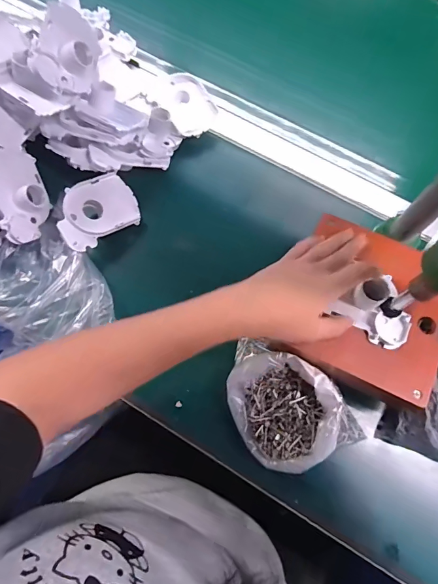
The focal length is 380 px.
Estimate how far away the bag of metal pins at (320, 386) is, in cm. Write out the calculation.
Edge pixels: (240, 339), (319, 463)
Physical size ≈ 14.5 cm
Size in the image = √((319 − 240)² + (463 − 339)²) = 147 px
Depth = focal length × physical size ÷ size in the image = 380 × 14.5 ÷ 147 = 37.5 cm
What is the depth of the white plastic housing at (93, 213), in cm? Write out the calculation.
Edge pixels: (58, 230), (133, 192)
Physical size ≈ 9.9 cm
Size in the image = √((133 − 58)² + (230 − 192)²) = 84 px
Depth = focal length × physical size ÷ size in the image = 380 × 9.9 ÷ 84 = 44.8 cm
